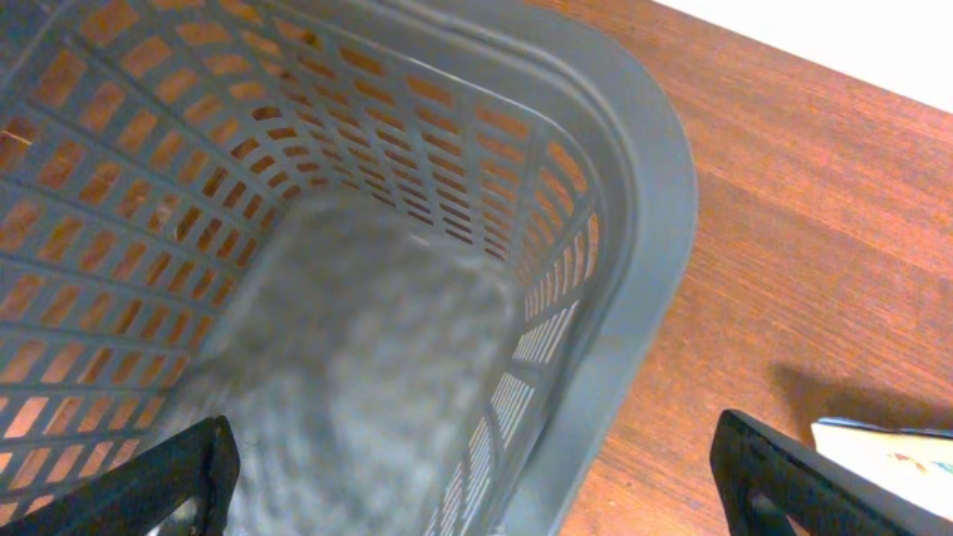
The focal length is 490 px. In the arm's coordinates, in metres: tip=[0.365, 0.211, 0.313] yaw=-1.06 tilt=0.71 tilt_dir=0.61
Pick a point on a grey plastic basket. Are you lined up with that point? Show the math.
Grey plastic basket: at (197, 110)
Where the gripper would land, going straight down: (509, 403)
Gap right in the picture ≈ -0.187 m
Gap up in the picture ≈ 0.176 m
Picture right, in the arm's axes = (cos(yaw), sin(yaw)) = (cos(-1.06), sin(-1.06)) = (0.489, -0.872)
Picture up, in the arm's axes = (-sin(yaw), cos(yaw)) = (0.872, 0.489)
Move = gap right × picture right + gap up × picture up = -0.187 × (0.489, -0.872) + 0.176 × (0.872, 0.489) = (0.062, 0.249) m
Target = tip + move = (0.365, 0.211) + (0.062, 0.249) = (0.427, 0.460) m
Distance to move = √(0.062² + 0.249²) = 0.257 m
Lined up (within 0.02 m)? 0.257 ≥ 0.02, so no
